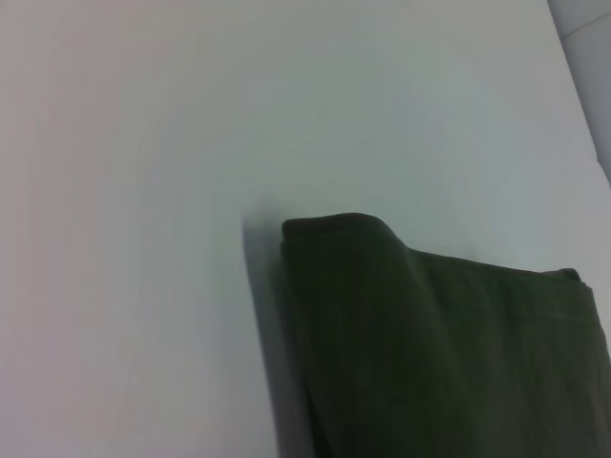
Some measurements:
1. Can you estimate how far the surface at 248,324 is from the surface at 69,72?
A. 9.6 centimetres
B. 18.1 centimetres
A.
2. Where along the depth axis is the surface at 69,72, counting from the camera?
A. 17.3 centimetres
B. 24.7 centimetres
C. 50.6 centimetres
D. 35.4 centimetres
A.
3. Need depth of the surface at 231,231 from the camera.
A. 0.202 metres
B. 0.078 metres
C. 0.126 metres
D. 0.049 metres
A.
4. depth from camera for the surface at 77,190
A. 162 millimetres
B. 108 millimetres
A.
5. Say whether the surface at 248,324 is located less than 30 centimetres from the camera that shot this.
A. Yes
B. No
A.
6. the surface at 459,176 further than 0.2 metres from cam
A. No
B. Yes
B.
